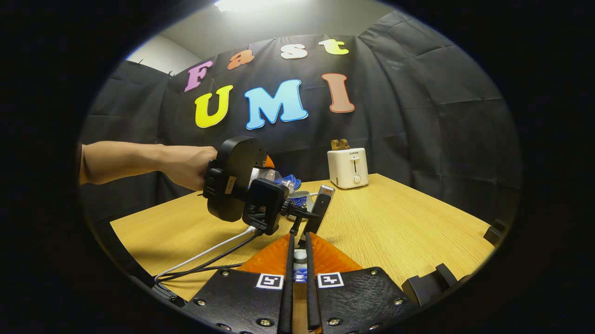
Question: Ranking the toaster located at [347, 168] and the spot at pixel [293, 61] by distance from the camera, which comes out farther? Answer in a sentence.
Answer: I'd go with the spot at pixel [293, 61].

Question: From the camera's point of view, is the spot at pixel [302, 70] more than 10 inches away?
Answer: yes

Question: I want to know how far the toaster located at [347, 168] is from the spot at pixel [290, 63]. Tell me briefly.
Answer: Best guess: 33.4 inches.

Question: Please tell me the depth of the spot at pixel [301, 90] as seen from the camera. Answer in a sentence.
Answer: It's roughly 29.2 inches from the lens.

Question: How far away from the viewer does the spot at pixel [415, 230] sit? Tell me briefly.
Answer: Around 7.3 inches.

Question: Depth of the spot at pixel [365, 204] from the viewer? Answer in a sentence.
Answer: It's roughly 14.4 inches from the lens.

